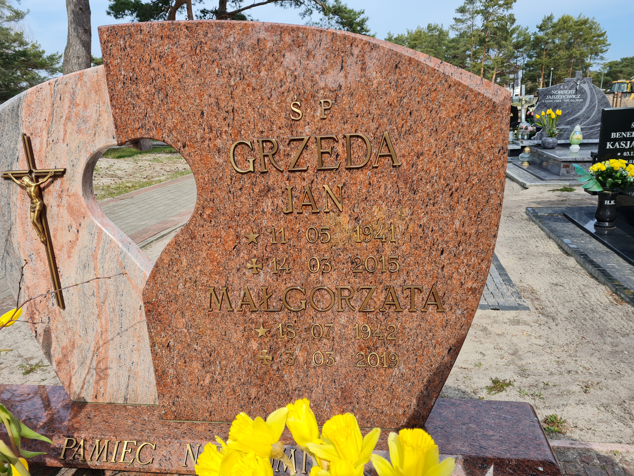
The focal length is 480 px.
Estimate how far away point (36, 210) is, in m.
0.966
